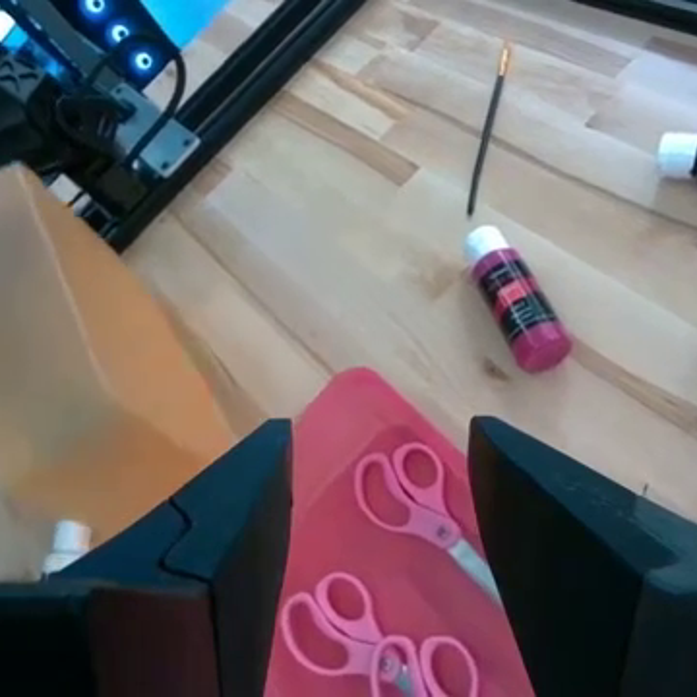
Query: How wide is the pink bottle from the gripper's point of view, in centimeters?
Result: 3.1
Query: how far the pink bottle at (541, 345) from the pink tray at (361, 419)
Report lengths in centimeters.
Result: 11.6
